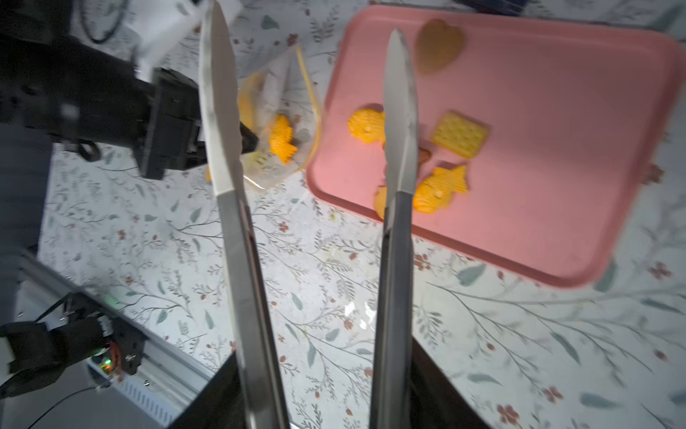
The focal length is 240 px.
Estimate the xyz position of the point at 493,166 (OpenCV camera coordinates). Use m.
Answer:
(0.166, -0.043, 0.247)

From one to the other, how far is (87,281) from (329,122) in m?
0.545

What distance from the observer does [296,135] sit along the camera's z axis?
1.054 ft

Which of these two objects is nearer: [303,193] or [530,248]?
[530,248]

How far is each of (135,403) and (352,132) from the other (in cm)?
55.9

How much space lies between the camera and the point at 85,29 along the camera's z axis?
460 mm

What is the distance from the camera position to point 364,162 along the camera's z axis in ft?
0.951

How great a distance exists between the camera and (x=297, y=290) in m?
0.321

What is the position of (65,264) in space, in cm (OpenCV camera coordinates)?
(-53.8, 10.1, 48.3)

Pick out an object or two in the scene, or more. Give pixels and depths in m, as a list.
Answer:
- brown heart (440,44): 0.255 m

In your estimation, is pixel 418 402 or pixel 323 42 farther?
pixel 323 42

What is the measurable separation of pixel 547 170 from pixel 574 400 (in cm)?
20.6

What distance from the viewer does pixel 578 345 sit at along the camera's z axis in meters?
0.227

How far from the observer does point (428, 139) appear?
26.7 centimetres

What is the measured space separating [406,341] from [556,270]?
256 mm

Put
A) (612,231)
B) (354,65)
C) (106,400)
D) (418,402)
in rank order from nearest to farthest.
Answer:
(418,402) < (612,231) < (354,65) < (106,400)

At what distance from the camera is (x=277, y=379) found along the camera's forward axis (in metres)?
0.061

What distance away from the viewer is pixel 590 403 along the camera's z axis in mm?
224
